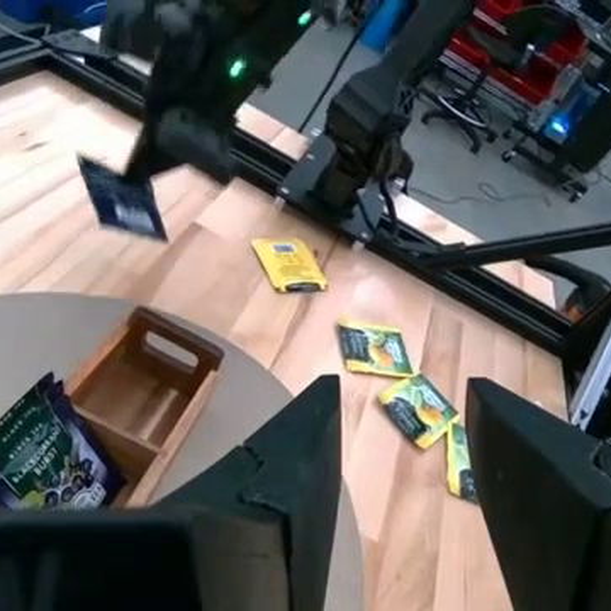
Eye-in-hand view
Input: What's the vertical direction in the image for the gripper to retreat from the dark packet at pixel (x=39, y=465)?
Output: Up.
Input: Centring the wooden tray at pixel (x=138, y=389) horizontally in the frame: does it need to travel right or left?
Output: Right.
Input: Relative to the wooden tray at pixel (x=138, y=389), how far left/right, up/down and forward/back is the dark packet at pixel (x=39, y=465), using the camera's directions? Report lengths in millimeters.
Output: 8 millimeters left / 24 millimeters down / 112 millimeters back.
